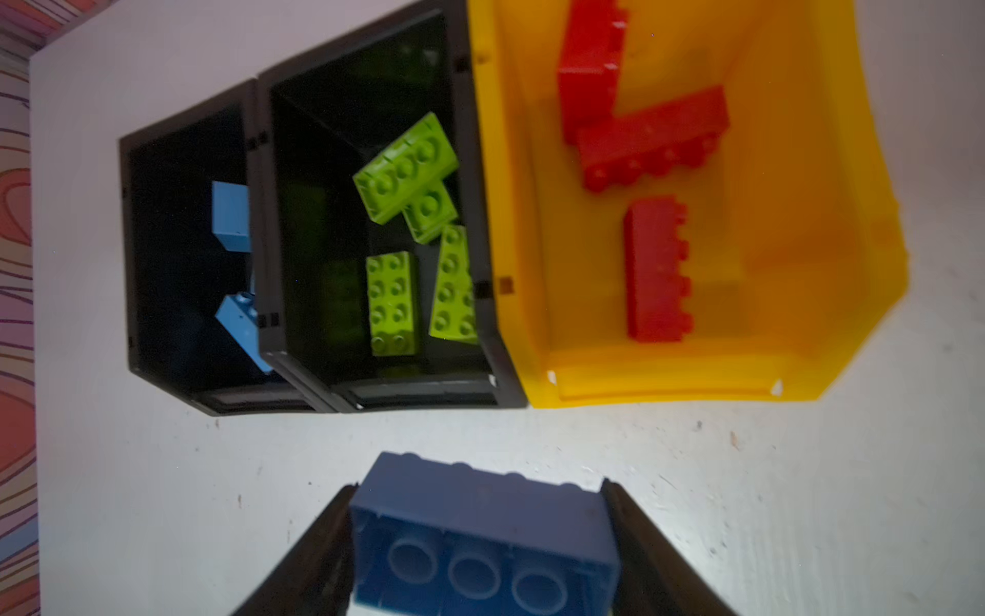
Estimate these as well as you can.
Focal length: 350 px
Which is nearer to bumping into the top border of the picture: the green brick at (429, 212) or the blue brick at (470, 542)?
The green brick
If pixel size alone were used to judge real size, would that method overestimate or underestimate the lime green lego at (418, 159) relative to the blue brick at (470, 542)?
Underestimate
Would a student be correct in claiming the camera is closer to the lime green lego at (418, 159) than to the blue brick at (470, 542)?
No
